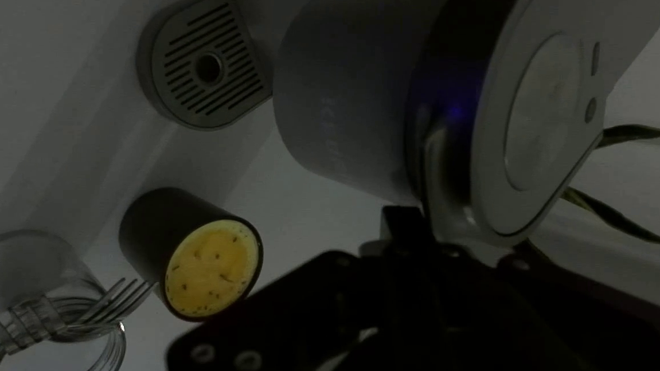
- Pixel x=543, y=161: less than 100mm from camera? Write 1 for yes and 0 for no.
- 0
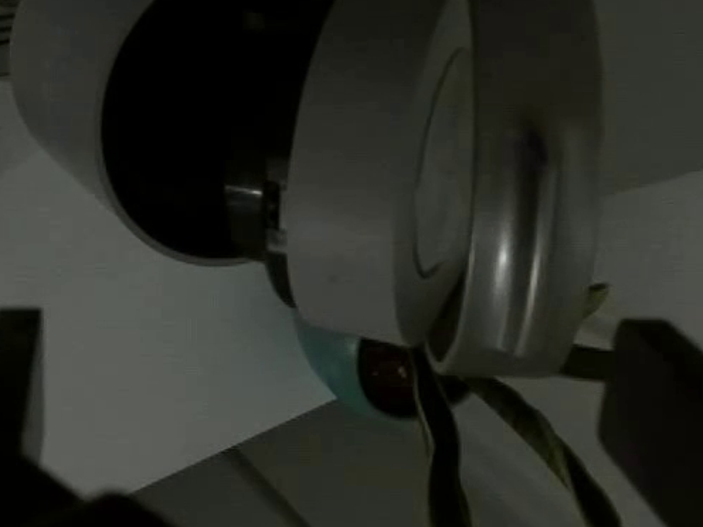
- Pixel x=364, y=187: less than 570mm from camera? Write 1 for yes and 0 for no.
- 1
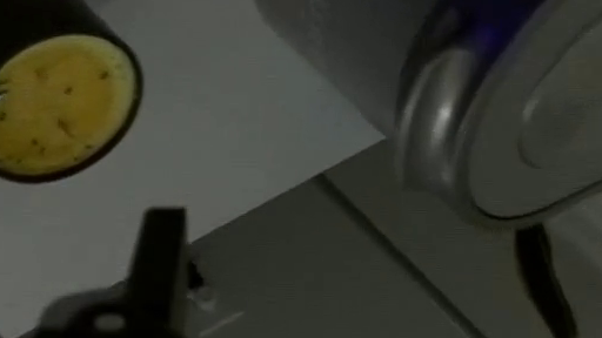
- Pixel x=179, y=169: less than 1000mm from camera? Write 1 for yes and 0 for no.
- 1
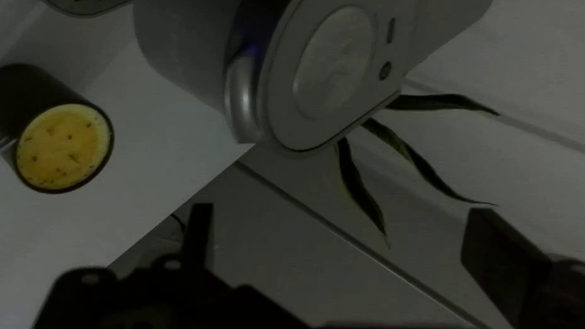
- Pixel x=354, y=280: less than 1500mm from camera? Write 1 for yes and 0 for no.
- 1
